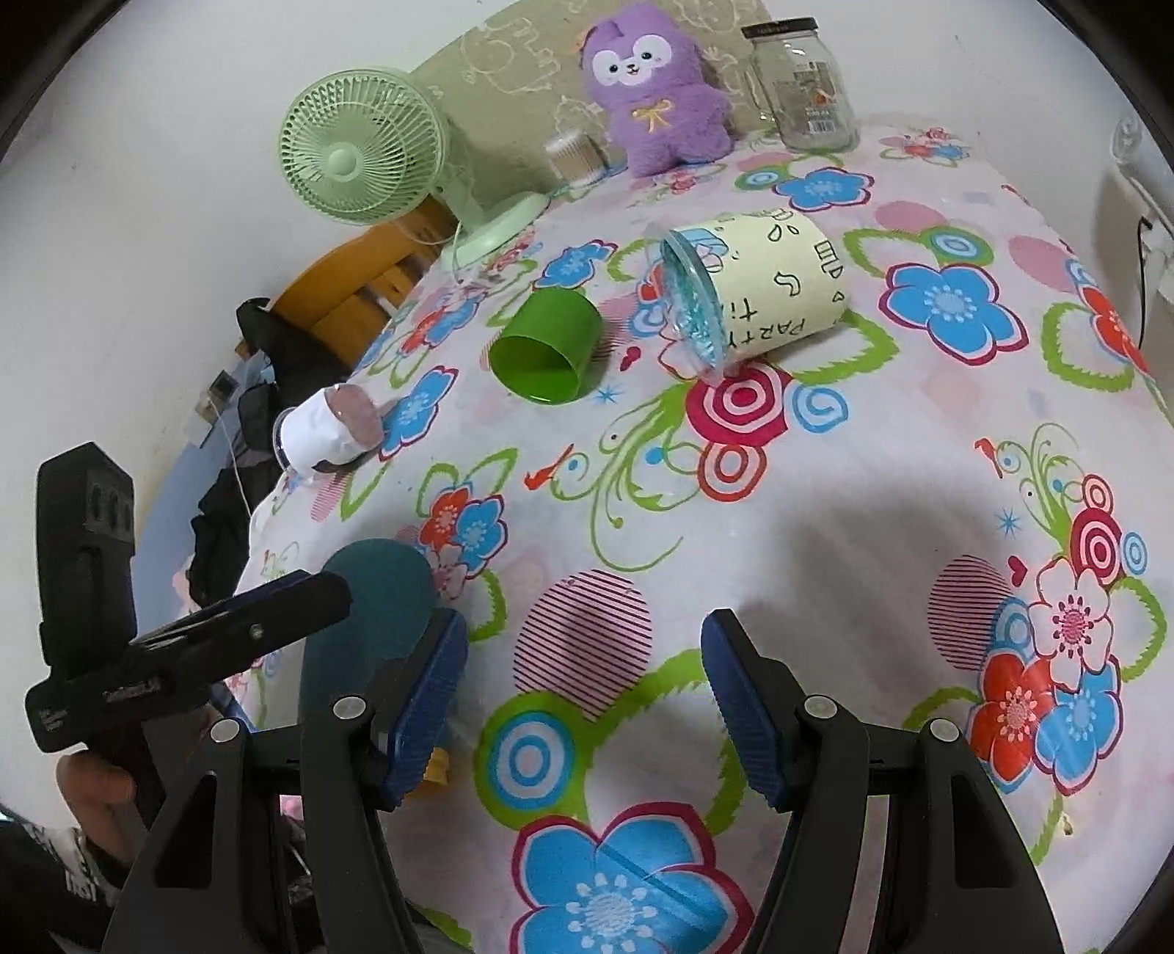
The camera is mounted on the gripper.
If this photo were flipped upside down, would the green cup seen at (540, 369) appear below the green fan?
1) yes 2) no

2

To grab the white paper-wrapped cup seen at (752, 282) from the side while staying clear of the green fan, approach from its right or left side, camera's view?
1) left 2) right

2

If the rule is 'grab the green fan unless it is closer to the camera than the white paper-wrapped cup seen at (752, 282)', should the green fan be grabbed?
1) yes 2) no

1

With only the camera's flash lighting them and equally reflective surfaces, which should I tell someone will look dimmer, the white paper-wrapped cup seen at (752, 282) or the green cup seen at (540, 369)?
1) the green cup 2) the white paper-wrapped cup

1

From the camera's view, does putting your hand on the right side of the white paper-wrapped cup seen at (752, 282) and pushing move the white paper-wrapped cup seen at (752, 282) toward the green fan?
1) yes 2) no

1

